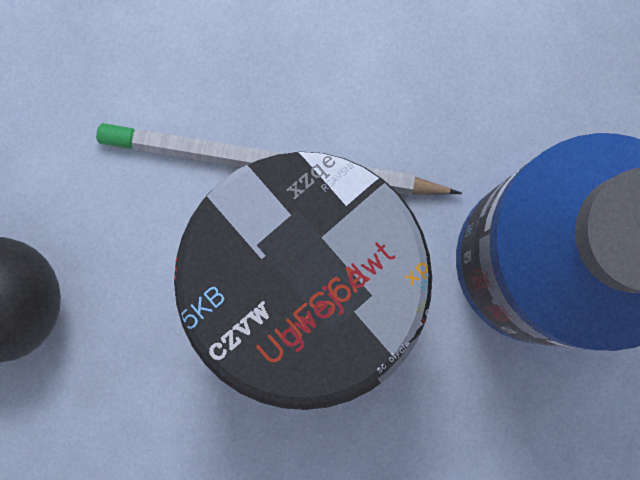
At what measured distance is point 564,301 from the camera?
0.286 m

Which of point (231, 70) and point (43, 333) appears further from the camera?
point (231, 70)

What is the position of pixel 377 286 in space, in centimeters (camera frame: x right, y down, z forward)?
(1.5, 1.2, 29.1)

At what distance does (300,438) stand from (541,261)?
136 mm

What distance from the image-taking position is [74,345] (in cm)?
38.8

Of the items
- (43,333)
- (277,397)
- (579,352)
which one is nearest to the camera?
(277,397)

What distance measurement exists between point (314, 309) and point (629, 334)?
0.278 ft

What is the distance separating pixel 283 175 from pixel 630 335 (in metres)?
0.103

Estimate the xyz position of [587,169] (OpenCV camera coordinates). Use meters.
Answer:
(0.070, -0.019, 0.285)

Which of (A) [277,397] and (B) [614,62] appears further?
(B) [614,62]

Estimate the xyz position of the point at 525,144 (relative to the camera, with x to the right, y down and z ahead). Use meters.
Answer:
(0.075, -0.035, 0.394)

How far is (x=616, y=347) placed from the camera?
0.296 m

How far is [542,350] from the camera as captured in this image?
38.8 centimetres

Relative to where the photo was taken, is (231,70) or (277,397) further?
(231,70)

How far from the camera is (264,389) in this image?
0.289 meters

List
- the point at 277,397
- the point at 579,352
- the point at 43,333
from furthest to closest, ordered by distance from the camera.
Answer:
the point at 579,352
the point at 43,333
the point at 277,397

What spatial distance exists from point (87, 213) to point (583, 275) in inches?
7.52

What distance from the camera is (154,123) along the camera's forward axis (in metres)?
0.394

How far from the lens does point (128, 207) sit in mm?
392

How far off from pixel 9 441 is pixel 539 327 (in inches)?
7.78

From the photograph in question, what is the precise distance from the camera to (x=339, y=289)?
0.291 m

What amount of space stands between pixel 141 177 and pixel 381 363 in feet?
0.468

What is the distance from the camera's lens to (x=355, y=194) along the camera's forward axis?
29.3cm
